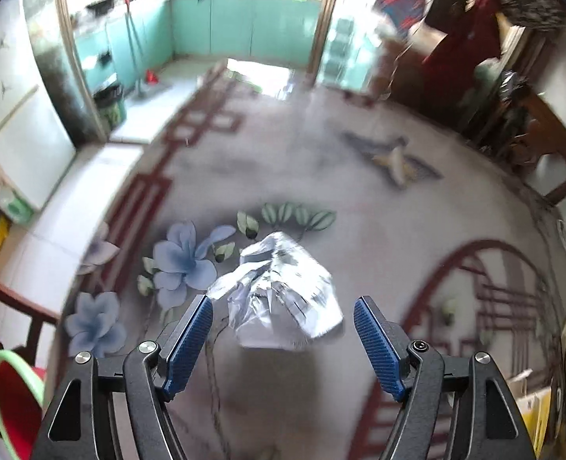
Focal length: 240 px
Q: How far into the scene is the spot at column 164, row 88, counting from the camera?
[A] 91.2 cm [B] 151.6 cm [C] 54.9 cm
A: [B] 151.6 cm
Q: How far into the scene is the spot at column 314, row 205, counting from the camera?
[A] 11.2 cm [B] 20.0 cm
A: [B] 20.0 cm
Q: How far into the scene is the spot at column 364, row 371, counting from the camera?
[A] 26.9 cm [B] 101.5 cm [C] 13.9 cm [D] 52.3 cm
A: [C] 13.9 cm
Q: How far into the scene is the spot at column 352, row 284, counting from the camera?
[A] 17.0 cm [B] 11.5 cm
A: [A] 17.0 cm
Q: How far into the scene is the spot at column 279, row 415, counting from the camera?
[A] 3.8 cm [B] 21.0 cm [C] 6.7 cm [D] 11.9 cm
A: [D] 11.9 cm
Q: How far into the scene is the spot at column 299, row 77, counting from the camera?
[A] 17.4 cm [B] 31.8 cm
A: [B] 31.8 cm
